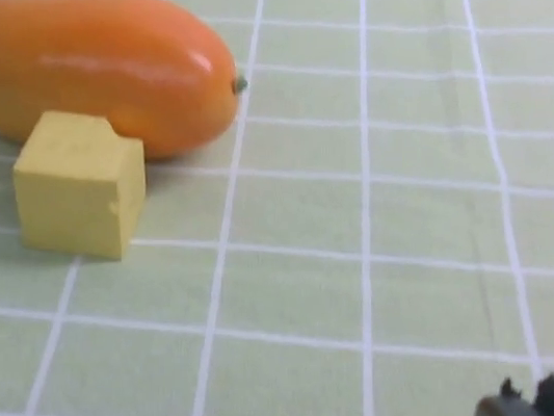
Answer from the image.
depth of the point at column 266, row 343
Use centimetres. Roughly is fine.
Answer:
About 29 centimetres.
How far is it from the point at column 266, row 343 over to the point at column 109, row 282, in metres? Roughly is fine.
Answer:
I'd say 0.06 metres.
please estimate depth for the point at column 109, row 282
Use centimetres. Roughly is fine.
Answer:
It's about 31 centimetres away.
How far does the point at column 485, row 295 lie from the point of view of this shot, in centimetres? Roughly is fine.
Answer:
31 centimetres from the camera.
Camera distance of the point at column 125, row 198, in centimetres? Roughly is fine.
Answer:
The camera is 31 centimetres from the point at column 125, row 198.
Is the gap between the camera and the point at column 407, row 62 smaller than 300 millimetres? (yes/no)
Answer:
no
